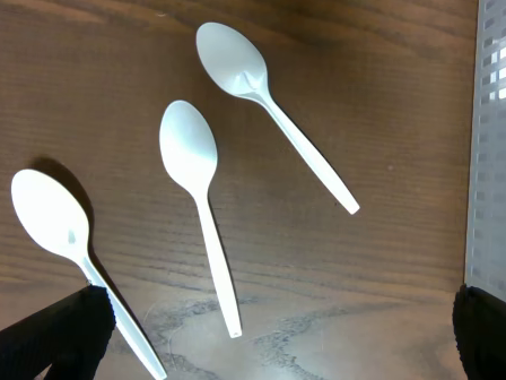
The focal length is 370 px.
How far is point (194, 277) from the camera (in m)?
0.26
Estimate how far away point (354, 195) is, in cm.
26.4
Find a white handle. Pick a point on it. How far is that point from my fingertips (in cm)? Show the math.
Where the fingertips would meet: pixel (274, 307), depth ≈ 9.5 cm
White handle: pixel (214, 249), depth ≈ 25.6 cm
Forward = object depth - fingertip depth = 25.6 - 9.5 = 16.1 cm
Right of the fingertips ≈ -4.4 cm
Down from the fingertips ≈ 1.7 cm
Distance = √(forward² + right² + down²) = √(16.1² + (-4.4)² + 1.7²) = 16.8 cm
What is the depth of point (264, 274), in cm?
25.9
